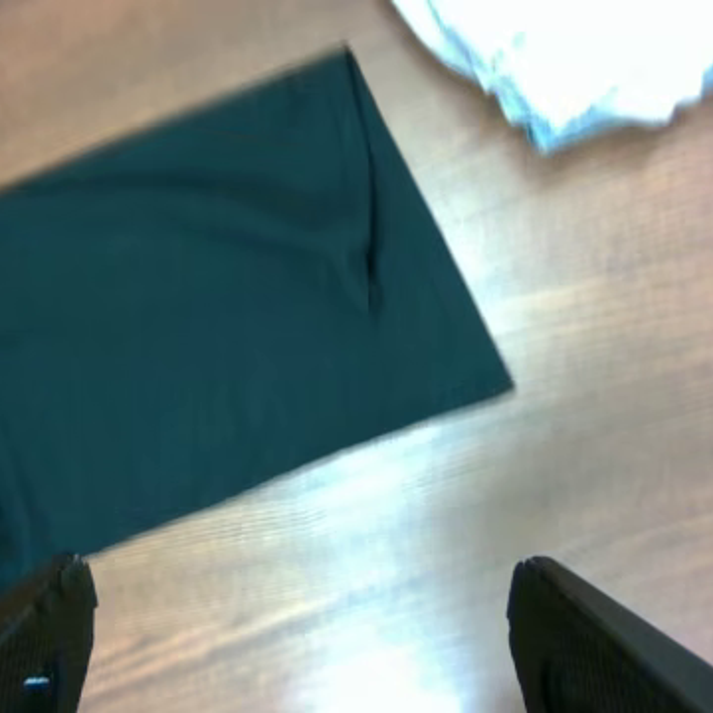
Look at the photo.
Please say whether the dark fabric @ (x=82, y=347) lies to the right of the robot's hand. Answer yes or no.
no
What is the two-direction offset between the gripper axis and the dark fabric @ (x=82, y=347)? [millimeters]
Left: 172 mm; down: 132 mm.
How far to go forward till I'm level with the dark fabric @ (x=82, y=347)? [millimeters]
Approx. 385 mm.
